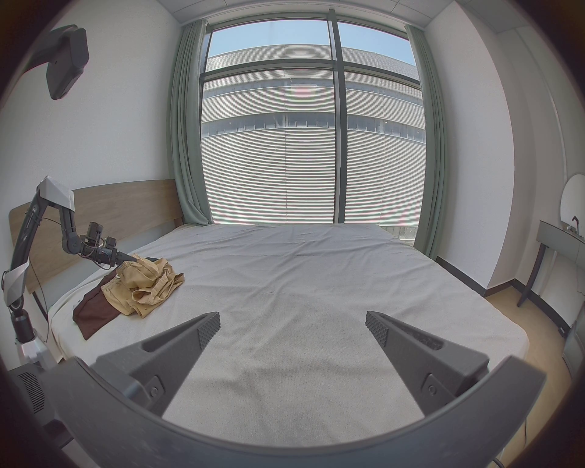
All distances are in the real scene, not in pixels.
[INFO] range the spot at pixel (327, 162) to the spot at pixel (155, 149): 166 centimetres
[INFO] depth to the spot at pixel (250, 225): 142 centimetres
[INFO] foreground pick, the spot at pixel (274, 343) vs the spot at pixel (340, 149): the spot at pixel (274, 343)
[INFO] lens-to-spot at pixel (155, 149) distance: 107 centimetres
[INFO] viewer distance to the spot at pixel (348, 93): 114 centimetres
